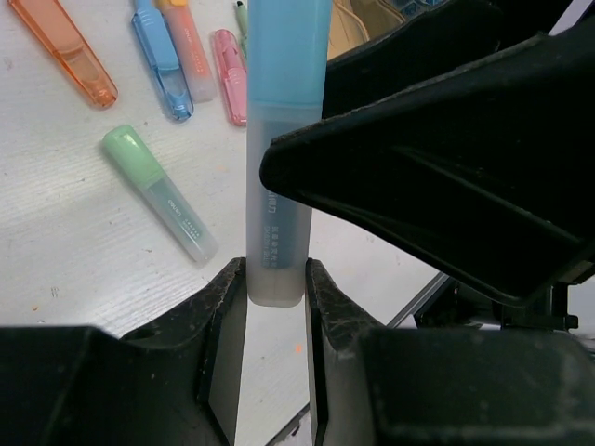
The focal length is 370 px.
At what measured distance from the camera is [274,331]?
33.9 centimetres

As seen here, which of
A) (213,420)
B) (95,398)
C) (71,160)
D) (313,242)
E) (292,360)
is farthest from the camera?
(313,242)

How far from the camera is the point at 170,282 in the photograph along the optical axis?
0.285 m

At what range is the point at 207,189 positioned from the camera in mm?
311

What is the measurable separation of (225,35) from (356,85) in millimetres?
247

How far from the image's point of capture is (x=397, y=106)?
81 mm

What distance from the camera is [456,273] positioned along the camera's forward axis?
99mm

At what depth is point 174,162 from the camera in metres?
0.295

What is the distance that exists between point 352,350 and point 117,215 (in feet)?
0.862

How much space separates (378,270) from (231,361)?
0.356 metres

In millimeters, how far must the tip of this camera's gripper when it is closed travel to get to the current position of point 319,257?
235

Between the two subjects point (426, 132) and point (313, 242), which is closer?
point (426, 132)

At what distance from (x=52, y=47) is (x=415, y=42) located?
0.242 meters

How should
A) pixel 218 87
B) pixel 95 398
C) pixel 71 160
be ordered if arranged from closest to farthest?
pixel 95 398, pixel 71 160, pixel 218 87

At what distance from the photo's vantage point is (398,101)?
0.269 ft

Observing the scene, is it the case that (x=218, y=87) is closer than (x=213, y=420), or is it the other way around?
(x=213, y=420)

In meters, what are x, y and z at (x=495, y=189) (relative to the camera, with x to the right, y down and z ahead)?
(0.048, -0.009, 0.085)

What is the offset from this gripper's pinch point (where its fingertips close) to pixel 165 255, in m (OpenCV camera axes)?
(-0.092, 0.006, 0.135)

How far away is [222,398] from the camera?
8.8cm

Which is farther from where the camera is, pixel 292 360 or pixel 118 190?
pixel 292 360

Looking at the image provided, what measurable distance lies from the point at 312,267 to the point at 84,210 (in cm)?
19.6

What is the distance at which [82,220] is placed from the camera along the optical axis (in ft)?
0.824

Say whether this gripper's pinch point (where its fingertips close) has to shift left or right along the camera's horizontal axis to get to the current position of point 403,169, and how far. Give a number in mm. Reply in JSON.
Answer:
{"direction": "right", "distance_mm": 33}

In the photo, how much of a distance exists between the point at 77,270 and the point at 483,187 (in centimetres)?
25.3

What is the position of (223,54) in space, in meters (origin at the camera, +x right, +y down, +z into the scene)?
(-0.060, -0.153, 0.323)

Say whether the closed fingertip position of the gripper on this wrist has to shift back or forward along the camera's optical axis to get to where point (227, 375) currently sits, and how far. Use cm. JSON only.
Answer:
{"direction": "back", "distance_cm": 5.5}

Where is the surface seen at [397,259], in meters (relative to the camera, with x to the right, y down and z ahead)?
(0.134, 0.042, 0.457)
